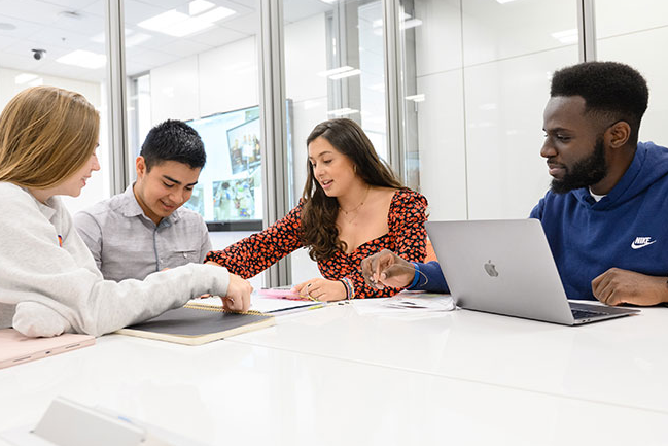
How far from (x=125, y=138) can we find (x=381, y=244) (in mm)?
1567

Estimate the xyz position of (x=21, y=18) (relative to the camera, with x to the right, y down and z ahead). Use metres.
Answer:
(-1.60, -1.05, 2.78)

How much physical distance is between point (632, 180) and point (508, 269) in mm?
626

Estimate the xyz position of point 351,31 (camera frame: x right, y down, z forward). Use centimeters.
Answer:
(12, -129, 370)

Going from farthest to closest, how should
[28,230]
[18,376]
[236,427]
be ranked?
1. [28,230]
2. [18,376]
3. [236,427]

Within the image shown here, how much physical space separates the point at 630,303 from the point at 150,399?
1162 millimetres

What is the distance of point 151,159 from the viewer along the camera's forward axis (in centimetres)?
209

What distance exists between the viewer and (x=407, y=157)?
12.4 ft

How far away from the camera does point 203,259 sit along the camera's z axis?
2.43 m

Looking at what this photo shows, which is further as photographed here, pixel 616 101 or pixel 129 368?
pixel 616 101

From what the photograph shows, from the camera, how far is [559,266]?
5.55 ft

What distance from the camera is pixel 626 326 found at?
113cm

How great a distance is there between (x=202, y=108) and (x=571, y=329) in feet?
9.90

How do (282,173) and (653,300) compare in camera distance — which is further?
(282,173)

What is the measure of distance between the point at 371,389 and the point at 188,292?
621mm

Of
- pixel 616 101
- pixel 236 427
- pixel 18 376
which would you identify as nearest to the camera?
pixel 236 427

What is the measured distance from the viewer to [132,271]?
84.5 inches

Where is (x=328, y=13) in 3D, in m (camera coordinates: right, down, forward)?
(-0.03, -1.40, 3.65)

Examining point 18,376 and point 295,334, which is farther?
point 295,334

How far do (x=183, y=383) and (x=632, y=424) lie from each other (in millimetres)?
564

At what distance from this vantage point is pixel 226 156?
12.1 ft

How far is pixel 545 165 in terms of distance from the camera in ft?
10.5

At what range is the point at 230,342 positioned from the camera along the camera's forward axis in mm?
1054
